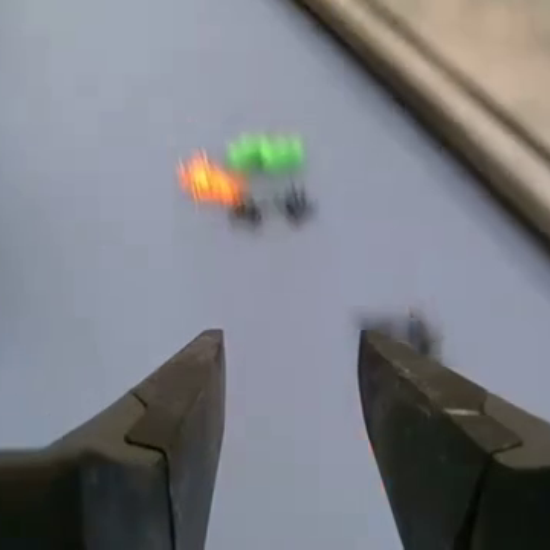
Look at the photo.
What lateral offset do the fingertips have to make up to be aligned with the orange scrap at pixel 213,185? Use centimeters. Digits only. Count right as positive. -3.3
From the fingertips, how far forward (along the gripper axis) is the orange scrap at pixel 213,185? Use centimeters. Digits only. 25.7
